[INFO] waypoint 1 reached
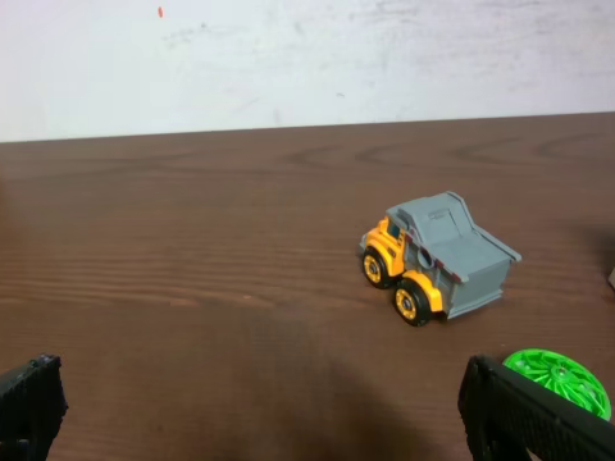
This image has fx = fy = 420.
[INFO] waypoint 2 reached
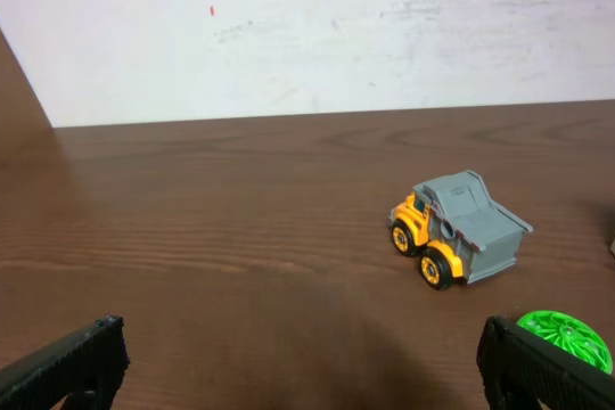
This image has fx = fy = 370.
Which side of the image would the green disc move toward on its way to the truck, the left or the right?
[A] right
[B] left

B

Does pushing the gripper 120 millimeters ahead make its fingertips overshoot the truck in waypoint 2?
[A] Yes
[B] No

B

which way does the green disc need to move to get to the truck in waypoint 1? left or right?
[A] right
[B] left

B

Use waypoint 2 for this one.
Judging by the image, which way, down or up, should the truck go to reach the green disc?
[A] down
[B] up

A

